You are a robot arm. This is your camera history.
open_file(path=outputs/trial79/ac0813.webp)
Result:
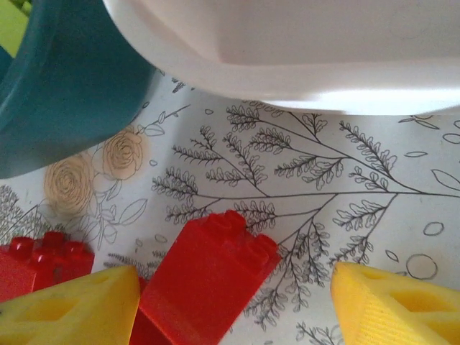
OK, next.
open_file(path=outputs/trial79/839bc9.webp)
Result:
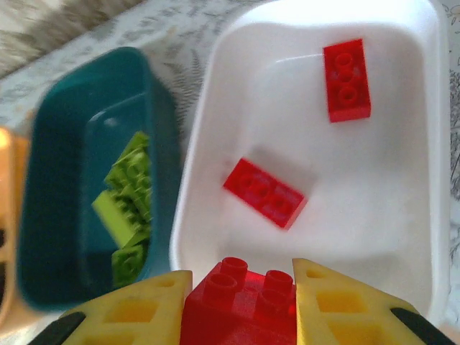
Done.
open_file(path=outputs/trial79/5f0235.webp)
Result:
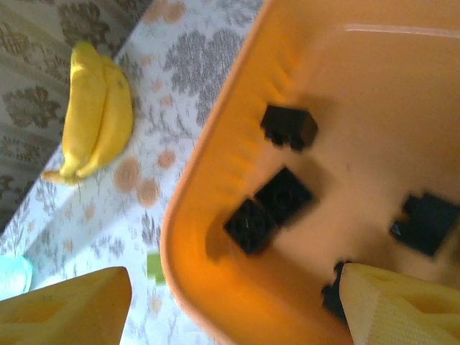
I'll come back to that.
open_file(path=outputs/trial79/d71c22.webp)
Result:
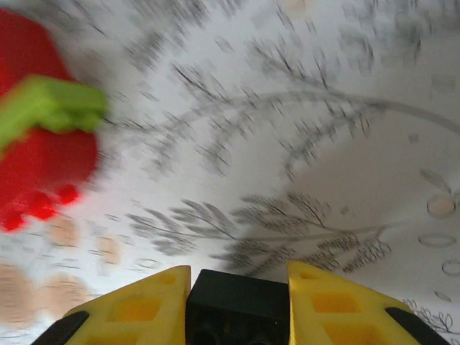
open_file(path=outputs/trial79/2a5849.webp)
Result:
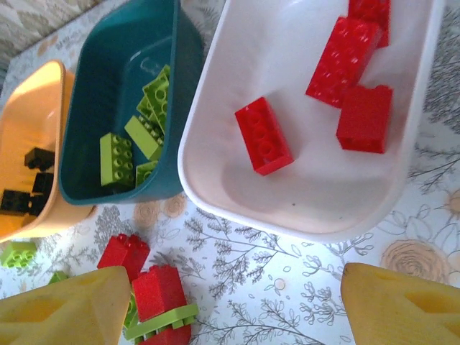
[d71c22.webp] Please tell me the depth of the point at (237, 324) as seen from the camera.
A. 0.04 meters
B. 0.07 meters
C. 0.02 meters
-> B
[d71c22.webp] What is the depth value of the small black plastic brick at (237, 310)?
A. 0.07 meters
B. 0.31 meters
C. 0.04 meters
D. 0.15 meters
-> A
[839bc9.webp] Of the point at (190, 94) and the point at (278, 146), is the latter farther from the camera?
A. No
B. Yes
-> A
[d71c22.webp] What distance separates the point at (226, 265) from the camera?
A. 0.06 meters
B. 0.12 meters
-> B
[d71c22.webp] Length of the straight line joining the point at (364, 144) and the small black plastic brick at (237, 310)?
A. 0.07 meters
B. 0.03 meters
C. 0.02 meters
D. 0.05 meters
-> A
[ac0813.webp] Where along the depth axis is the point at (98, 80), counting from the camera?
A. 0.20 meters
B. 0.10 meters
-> B
